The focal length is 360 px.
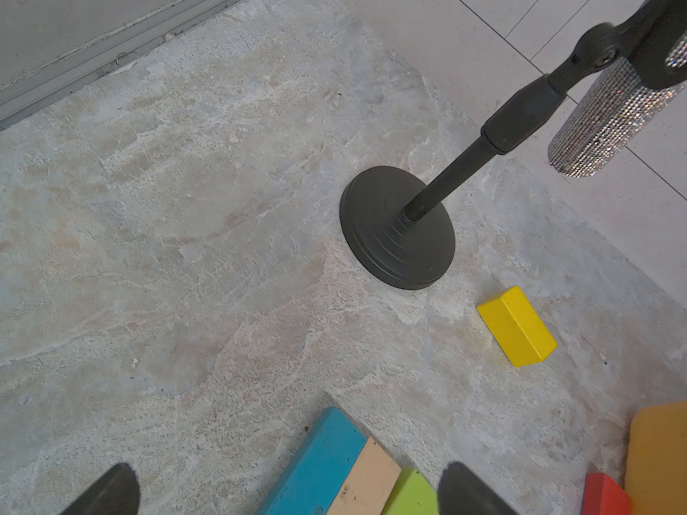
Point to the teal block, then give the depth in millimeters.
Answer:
(304, 496), 197 millimeters

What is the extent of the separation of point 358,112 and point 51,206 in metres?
0.282

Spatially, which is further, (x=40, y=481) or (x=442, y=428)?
(x=442, y=428)

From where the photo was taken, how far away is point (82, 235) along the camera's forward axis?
20.5 centimetres

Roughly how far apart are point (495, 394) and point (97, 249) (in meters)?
0.312

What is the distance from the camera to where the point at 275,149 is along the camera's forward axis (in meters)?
0.305

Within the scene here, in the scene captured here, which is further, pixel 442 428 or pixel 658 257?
pixel 658 257

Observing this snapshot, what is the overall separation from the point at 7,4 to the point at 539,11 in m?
0.476

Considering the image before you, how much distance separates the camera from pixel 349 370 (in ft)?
0.839

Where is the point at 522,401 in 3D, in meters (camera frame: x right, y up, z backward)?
(0.144, -0.112, -0.320)

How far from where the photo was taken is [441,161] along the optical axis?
404mm

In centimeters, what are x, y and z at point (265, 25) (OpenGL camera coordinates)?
(-8.2, 22.1, -36.6)

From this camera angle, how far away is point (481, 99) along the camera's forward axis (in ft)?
1.542

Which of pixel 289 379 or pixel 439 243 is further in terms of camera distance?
pixel 439 243

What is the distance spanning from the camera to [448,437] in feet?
0.891

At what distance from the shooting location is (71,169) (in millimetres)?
217

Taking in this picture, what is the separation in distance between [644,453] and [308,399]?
29.6 centimetres

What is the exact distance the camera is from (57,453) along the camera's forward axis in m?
0.159
